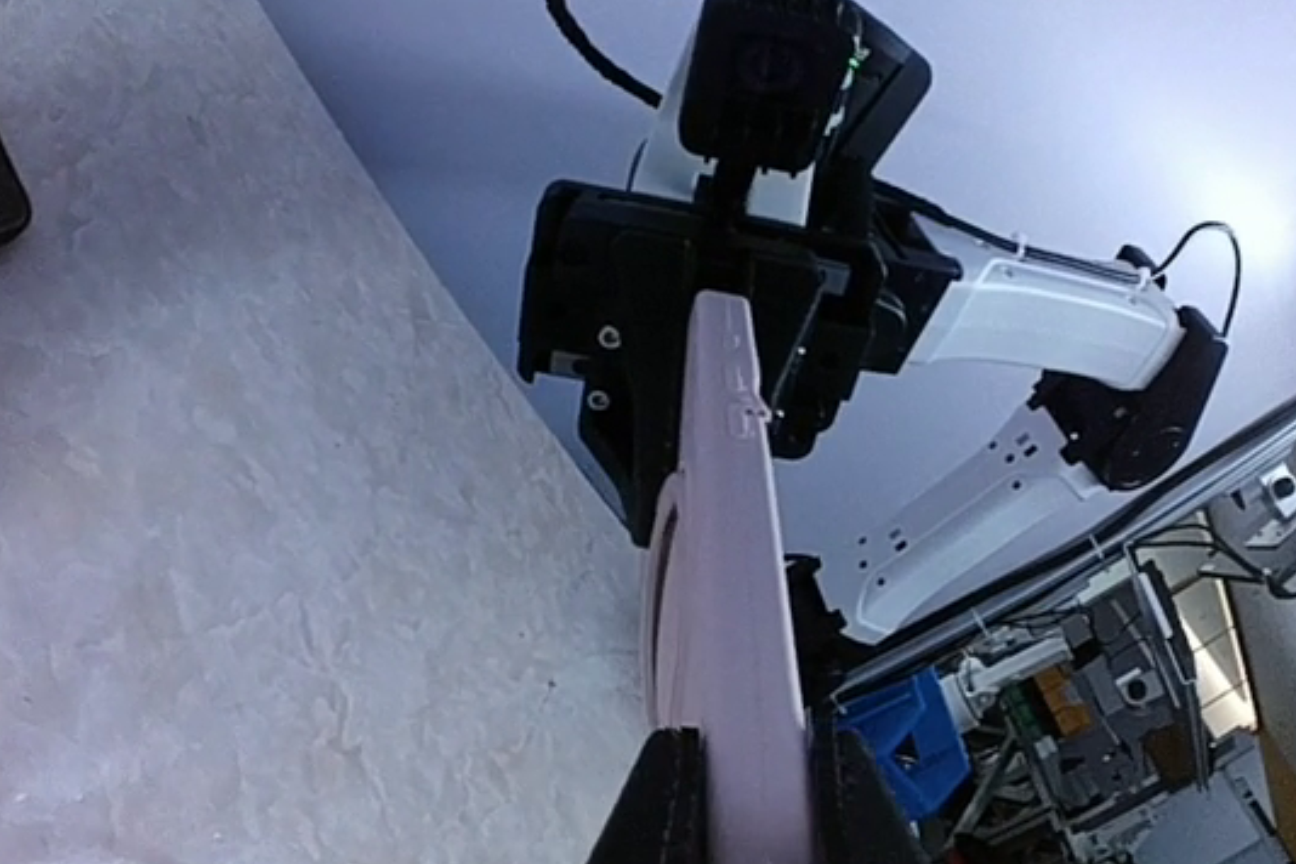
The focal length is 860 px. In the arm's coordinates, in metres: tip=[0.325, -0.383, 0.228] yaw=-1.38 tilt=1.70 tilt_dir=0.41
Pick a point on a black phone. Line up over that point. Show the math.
Black phone: pixel (8, 214)
Where the gripper would land: below the image
Offset right in the image ≈ -0.203 m
Offset up in the image ≈ 0.157 m
Image right, in the arm's axes = (cos(yaw), sin(yaw)) = (cos(-1.38), sin(-1.38)) = (0.190, -0.982)
Image up, in the arm's axes = (-sin(yaw), cos(yaw)) = (0.982, 0.190)
Move = offset right · image right + offset up · image up = -0.203 · (0.190, -0.982) + 0.157 · (0.982, 0.190) = (0.116, 0.229) m
New position = tip + move = (0.325, -0.383) + (0.116, 0.229) = (0.441, -0.154) m
Length of the move = √(0.116² + 0.229²) = 0.257 m
Lined up before the move (within 0.02 m)? 0.257 ≥ 0.02, so no
